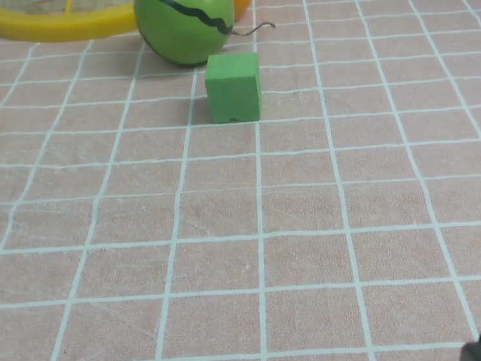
**Hey, how wide's the small green cube?
Options: 5 centimetres | 4 centimetres | 7 centimetres**
4 centimetres

